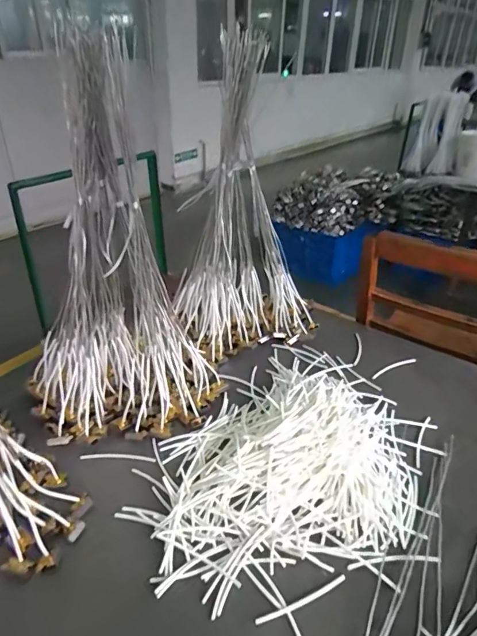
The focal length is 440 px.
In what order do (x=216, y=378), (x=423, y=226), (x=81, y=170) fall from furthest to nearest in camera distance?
(x=423, y=226) > (x=216, y=378) > (x=81, y=170)

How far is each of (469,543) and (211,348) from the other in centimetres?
58.0

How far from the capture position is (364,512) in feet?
2.083

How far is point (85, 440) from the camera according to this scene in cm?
74.5

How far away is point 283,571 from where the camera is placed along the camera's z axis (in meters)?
0.578

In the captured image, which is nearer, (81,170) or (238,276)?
(81,170)

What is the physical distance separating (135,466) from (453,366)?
0.680 meters

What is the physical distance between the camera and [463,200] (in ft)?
8.304

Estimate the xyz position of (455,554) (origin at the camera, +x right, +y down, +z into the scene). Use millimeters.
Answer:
(290, 316, 592)

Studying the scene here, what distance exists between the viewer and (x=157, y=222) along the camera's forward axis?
2.532 meters

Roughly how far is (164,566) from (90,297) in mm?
443

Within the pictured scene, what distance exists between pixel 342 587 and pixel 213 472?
0.235 metres

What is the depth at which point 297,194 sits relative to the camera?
2.763 meters

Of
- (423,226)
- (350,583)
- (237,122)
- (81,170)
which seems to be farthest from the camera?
(423,226)

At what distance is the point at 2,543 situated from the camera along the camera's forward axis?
0.604m

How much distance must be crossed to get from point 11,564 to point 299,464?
41.2 centimetres

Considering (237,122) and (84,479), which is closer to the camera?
(84,479)

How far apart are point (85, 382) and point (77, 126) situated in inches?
16.06

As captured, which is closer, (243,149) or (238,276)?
(243,149)

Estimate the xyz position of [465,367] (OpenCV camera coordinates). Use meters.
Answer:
(0.482, 0.106, 0.941)

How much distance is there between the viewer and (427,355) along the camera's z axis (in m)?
0.988

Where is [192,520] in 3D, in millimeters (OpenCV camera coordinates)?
(-65, 286, 626)

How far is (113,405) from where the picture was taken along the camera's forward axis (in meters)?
0.814
